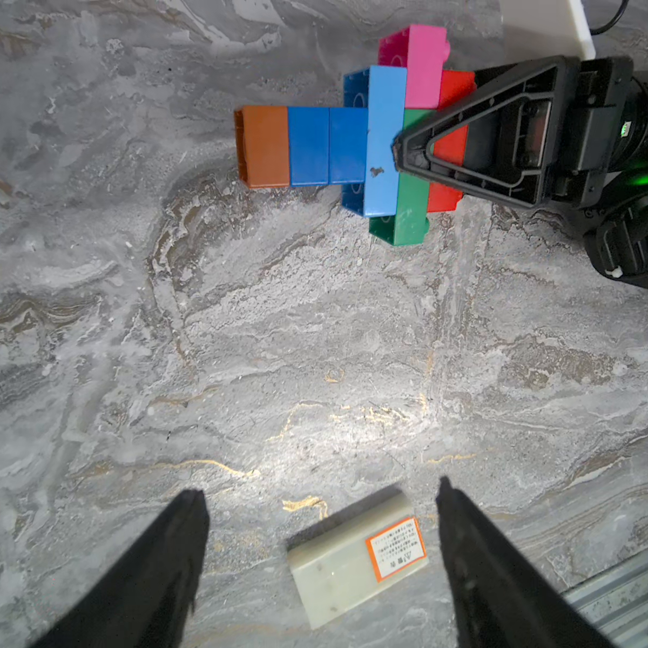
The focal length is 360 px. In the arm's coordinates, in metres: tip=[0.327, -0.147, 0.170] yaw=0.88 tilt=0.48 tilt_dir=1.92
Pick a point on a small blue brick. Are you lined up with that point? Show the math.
Small blue brick: pixel (308, 120)
Spot straight below the gripper: (265, 370)
Error right in the picture ≈ 0.013 m
Error up in the picture ≈ 0.127 m
Picture right, in the arm's axes = (cos(yaw), sin(yaw)) = (cos(0.88), sin(0.88)) = (0.637, 0.771)
Picture up, in the arm's axes = (-sin(yaw), cos(yaw)) = (-0.771, 0.637)
Move = error right · picture right + error up · picture up = 0.013 · (0.637, 0.771) + 0.127 · (-0.771, 0.637) = (-0.090, 0.091) m
Goal = tip + move = (0.327, -0.147) + (-0.090, 0.091) = (0.237, -0.056) m
Length of the move = √((-0.090)² + 0.091²) = 0.128 m
Lined up (within 0.02 m)? 0.128 ≥ 0.02, so no
